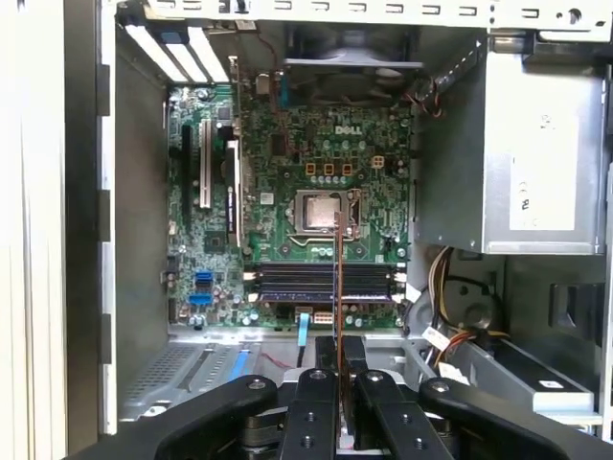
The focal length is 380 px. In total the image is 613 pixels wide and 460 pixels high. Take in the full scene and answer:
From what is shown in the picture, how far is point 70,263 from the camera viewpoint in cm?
23.0

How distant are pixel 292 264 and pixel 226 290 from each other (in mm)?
74

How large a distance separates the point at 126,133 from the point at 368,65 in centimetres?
19.5

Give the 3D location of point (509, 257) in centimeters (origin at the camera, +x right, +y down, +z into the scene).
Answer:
(21.1, 2.4, 39.3)

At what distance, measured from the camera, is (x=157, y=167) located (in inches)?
14.25

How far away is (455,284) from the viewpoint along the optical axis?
400 mm

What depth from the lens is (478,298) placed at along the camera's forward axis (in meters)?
0.402

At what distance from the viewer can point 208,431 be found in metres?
0.092

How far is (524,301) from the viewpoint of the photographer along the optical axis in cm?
35.3

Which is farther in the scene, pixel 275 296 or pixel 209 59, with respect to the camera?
pixel 275 296

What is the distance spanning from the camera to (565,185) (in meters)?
0.244

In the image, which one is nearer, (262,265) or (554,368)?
(554,368)

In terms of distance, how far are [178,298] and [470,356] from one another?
0.288 metres

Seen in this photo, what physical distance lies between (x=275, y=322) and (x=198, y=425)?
12.02 inches

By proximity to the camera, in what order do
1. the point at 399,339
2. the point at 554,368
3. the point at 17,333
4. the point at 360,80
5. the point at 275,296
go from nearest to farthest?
the point at 17,333
the point at 360,80
the point at 554,368
the point at 275,296
the point at 399,339

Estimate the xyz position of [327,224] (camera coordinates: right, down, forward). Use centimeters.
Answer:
(2.0, -0.9, 38.2)

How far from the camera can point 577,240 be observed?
246 mm

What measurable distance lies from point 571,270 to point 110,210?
0.325 m

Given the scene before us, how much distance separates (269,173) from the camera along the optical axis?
38.4cm

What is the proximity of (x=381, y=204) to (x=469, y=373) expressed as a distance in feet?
0.585

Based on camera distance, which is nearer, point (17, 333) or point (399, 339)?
point (17, 333)

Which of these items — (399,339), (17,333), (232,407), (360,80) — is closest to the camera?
(232,407)

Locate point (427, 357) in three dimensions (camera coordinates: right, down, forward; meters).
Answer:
(0.121, 0.124, 0.377)
